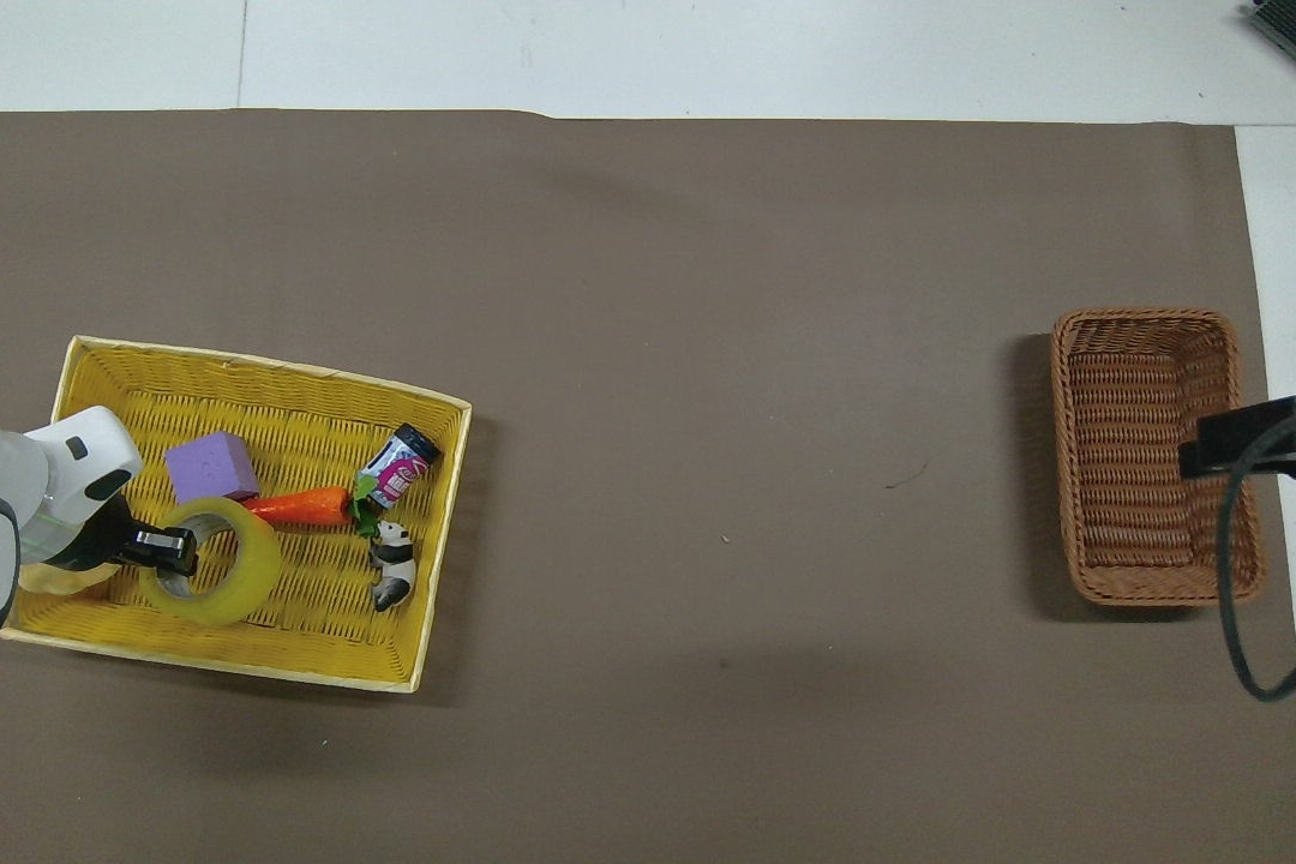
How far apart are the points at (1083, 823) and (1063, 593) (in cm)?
22.8
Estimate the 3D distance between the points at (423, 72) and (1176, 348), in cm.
87.7
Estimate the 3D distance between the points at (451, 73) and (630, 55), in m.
0.21
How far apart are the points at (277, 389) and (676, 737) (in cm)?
54.7
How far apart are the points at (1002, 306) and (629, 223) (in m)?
0.42
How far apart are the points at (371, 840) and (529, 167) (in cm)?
72.8
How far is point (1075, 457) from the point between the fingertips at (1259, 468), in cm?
36.2
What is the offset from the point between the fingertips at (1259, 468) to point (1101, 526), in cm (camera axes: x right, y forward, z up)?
13.9, 37.1, -7.6
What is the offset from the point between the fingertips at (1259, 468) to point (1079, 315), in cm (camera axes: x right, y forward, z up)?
11.3, 36.4, 14.3
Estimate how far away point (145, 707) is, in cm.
82.3
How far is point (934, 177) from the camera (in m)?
0.93
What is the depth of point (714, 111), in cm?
93.6
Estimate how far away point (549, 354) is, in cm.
89.1
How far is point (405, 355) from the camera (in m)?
0.89
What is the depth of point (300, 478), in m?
0.86
